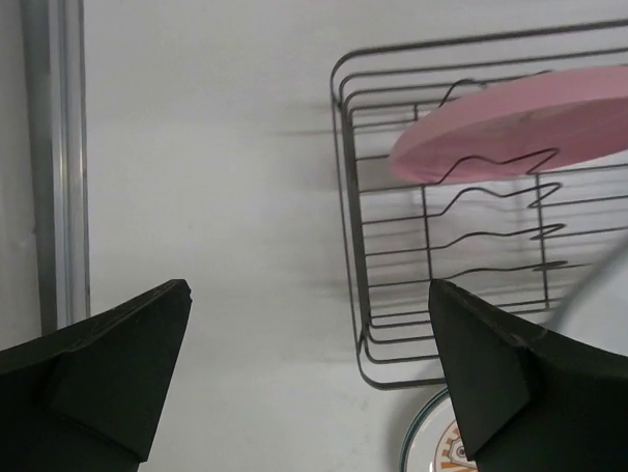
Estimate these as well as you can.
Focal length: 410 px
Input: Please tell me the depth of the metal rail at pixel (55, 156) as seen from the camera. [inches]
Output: Around 17 in
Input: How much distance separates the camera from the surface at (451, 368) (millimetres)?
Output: Around 124 mm
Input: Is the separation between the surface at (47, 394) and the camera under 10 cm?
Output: Yep
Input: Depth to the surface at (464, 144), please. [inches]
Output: Around 11 in
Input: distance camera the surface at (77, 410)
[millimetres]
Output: Around 83 mm
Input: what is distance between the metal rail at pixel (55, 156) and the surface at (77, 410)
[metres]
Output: Around 0.43 m
